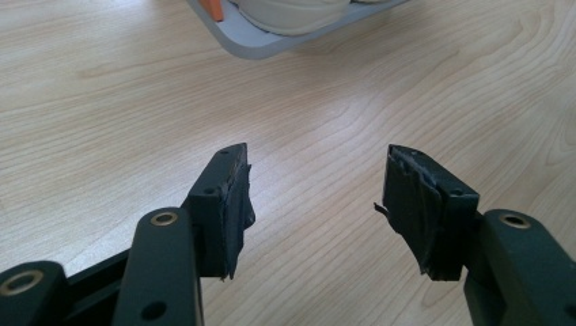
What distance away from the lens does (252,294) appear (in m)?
0.150

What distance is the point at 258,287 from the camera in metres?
0.152

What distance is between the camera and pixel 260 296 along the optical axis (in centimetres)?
15.1

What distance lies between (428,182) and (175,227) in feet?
0.216

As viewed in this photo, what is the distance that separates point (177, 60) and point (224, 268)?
0.162 meters

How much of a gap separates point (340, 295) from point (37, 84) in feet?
0.675

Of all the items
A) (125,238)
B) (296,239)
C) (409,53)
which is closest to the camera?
(125,238)

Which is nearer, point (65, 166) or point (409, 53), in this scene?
point (65, 166)

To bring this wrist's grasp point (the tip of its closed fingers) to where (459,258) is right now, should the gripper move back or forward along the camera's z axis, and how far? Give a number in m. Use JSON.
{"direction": "back", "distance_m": 0.034}

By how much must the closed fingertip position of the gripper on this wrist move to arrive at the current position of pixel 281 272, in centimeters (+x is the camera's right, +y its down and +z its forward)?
(-1.3, 5.7, 4.7)

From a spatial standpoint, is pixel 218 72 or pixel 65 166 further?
pixel 218 72

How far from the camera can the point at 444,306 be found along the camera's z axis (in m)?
0.176

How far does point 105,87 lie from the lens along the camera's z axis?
6.86 inches

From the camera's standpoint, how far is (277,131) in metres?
0.194

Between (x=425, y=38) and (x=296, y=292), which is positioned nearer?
(x=296, y=292)

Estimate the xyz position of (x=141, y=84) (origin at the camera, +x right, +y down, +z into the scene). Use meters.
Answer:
(-0.090, -0.048, 0.182)

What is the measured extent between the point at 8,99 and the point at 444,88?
12.10 inches

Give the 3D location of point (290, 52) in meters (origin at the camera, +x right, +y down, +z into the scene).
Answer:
(0.001, -0.085, 0.227)

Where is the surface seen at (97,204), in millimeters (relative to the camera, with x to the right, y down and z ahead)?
(-96, 21, 148)

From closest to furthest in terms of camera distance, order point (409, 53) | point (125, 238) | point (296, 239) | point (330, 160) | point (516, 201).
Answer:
point (125, 238) < point (296, 239) < point (330, 160) < point (516, 201) < point (409, 53)

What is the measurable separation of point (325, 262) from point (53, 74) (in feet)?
0.626

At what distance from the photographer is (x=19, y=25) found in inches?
6.94

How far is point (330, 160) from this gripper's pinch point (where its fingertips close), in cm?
8.7

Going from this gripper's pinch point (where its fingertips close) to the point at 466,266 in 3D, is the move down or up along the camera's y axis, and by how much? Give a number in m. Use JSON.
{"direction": "down", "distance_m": 0.025}

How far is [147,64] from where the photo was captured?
188 mm

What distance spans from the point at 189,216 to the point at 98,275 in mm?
22

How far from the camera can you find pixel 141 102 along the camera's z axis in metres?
0.177
